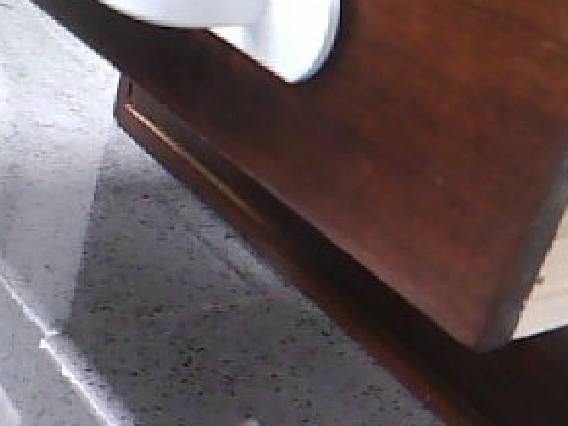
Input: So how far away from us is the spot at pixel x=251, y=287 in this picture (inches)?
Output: About 16.3 in.
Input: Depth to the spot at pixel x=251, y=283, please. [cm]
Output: The camera is 41.8 cm from the spot at pixel x=251, y=283.
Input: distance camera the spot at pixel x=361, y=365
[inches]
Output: I'd say 15.1 in.
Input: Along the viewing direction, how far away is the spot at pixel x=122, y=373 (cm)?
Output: It's 33.8 cm away.
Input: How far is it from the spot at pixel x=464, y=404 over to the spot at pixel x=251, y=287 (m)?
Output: My estimate is 0.105 m.
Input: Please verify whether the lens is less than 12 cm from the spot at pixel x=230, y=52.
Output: no
